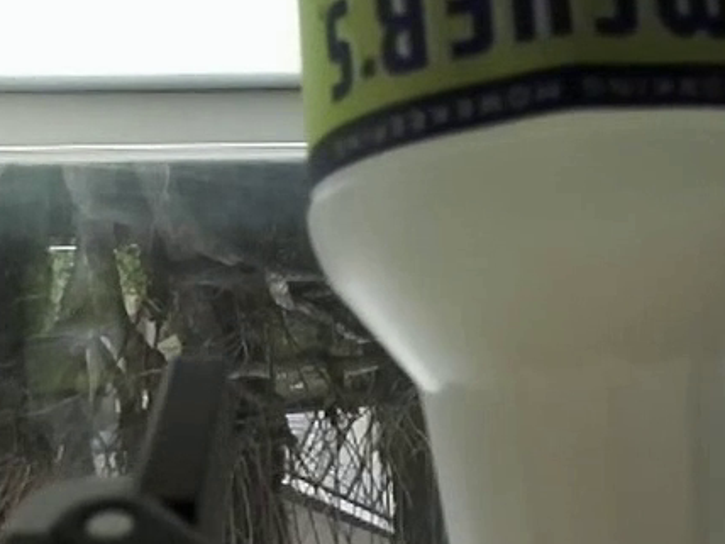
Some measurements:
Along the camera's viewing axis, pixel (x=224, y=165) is 56.6 centimetres out.
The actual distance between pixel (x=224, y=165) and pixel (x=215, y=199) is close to 1.8 centimetres.
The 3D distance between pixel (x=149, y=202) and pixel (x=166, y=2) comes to 16.7 centimetres.
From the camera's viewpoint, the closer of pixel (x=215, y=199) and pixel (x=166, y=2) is pixel (x=166, y=2).
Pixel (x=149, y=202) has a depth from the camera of 56.9 centimetres.
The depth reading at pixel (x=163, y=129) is 52.3 centimetres.
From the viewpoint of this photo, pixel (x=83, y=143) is 51.2 centimetres away.
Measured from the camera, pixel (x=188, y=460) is 13.0 centimetres away.
